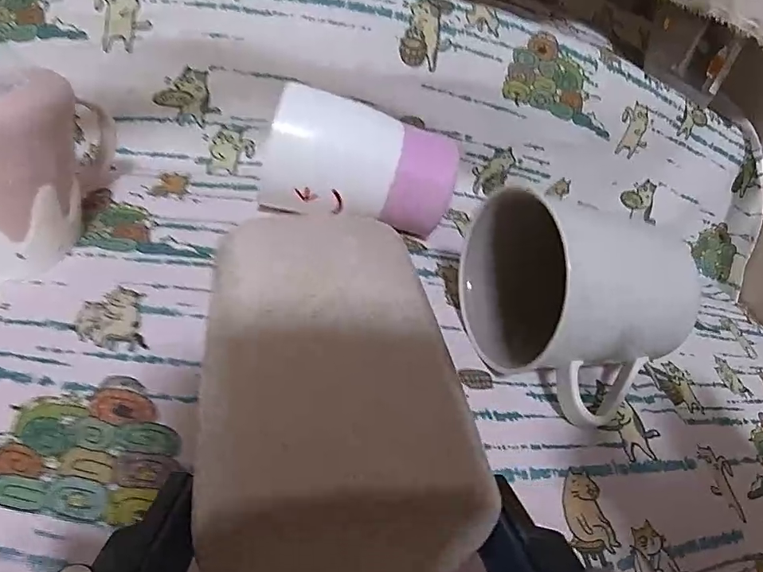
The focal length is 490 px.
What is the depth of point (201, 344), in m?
0.202
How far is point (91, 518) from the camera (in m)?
0.137
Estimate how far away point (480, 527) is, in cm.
9.1
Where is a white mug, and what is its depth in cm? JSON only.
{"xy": [583, 292], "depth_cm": 17.0}
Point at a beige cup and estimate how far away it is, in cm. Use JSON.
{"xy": [328, 395], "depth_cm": 9.9}
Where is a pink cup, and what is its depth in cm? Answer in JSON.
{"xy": [5, 173], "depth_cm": 17.3}
